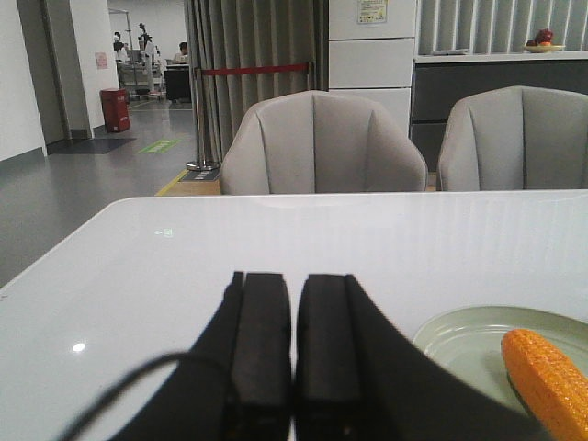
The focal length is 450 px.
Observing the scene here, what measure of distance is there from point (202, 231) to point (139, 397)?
1.242 feet

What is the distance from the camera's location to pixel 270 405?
7.2 cm

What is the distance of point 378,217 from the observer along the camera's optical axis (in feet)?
2.529

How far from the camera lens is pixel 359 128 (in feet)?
3.730

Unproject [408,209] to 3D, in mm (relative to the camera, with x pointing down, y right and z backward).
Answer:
(17, 201, -799)

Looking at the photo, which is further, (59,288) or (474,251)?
(474,251)

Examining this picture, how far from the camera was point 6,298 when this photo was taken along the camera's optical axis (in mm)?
559

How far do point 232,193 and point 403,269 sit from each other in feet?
1.851

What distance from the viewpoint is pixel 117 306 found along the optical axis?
20.84 inches

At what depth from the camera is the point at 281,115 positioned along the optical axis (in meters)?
1.152

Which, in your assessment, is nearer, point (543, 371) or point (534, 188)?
point (543, 371)

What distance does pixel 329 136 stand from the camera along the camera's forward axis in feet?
3.813

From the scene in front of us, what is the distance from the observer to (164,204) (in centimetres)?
88.3

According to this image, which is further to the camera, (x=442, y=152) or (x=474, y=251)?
(x=442, y=152)

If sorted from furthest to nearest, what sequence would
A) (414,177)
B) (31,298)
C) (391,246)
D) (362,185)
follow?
(362,185) → (414,177) → (391,246) → (31,298)

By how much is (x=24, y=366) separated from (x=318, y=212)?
0.497 metres

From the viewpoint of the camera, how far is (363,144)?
1134mm

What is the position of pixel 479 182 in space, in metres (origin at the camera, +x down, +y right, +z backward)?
(-0.045, 0.466, -1.145)

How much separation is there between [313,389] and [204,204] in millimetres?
815

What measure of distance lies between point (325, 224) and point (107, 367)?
412 mm

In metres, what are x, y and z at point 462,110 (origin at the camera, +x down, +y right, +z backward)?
(-0.226, 0.425, -1.147)

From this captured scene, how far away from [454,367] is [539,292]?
0.197 metres

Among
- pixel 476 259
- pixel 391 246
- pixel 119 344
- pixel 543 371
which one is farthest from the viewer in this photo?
pixel 391 246
